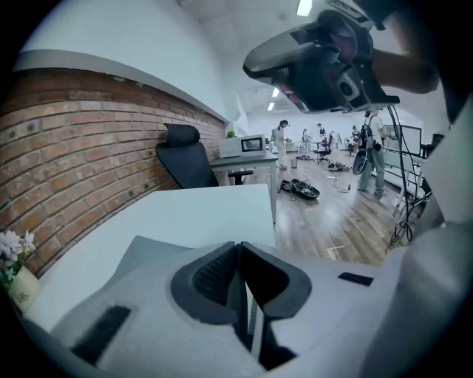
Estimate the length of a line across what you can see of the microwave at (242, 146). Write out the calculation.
Real size: about 62.9 cm
Endpoints: (218, 149), (265, 144)
Size in pixels = sqrt((265 - 218)^2 + (149 - 144)^2) = 47 px
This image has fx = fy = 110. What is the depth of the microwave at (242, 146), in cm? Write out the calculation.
Distance from the camera = focal length * real size / size in pixels = 110 * 62.9 / 47 = 147.2 cm
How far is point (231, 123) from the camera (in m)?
2.225
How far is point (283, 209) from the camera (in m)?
1.502
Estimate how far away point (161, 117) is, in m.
0.657
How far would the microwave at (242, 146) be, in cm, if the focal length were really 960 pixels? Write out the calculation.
Distance from the camera = focal length * real size / size in pixels = 960 * 62.9 / 47 = 1284.8 cm
